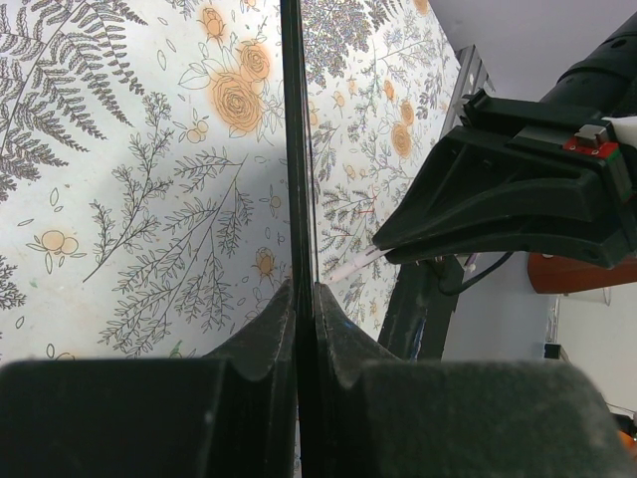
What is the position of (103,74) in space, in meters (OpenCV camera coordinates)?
(-0.116, -0.094, 0.216)

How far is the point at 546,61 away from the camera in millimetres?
590

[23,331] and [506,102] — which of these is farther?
[506,102]

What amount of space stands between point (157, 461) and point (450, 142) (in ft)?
0.76

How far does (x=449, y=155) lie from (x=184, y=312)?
0.19m

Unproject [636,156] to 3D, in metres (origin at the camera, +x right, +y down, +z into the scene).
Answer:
(0.129, -0.034, 0.153)

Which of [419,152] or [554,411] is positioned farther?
[419,152]

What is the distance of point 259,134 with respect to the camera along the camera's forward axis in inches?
11.49

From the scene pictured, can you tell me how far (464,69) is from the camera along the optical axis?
1.920ft

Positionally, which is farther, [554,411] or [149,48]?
[149,48]

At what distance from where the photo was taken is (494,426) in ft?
0.10

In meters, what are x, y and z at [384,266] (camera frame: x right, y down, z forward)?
(0.074, 0.024, 0.391)

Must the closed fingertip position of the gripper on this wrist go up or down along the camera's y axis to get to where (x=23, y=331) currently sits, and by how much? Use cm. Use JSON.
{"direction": "down", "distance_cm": 2.3}

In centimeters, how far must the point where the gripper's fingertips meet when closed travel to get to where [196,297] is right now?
11.9

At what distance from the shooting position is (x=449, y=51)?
55.2 centimetres

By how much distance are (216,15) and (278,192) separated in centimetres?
13.2

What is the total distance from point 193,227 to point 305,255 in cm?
15.7

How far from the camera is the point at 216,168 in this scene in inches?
10.35

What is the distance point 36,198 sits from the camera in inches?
7.42

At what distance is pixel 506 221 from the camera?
0.677 feet

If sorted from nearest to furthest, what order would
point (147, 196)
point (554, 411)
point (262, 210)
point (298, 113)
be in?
point (554, 411), point (298, 113), point (147, 196), point (262, 210)

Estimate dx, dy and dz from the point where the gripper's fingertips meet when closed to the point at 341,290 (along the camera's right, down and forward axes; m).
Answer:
(0.029, 0.023, 0.192)

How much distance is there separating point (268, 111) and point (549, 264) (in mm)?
619

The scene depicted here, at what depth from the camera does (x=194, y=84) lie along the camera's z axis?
25.7 cm

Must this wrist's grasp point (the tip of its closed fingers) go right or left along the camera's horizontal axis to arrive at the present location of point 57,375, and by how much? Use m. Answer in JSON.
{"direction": "left", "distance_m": 0.020}

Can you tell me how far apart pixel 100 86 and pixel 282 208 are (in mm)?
142

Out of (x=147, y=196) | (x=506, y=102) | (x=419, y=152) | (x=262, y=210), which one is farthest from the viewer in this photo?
(x=419, y=152)
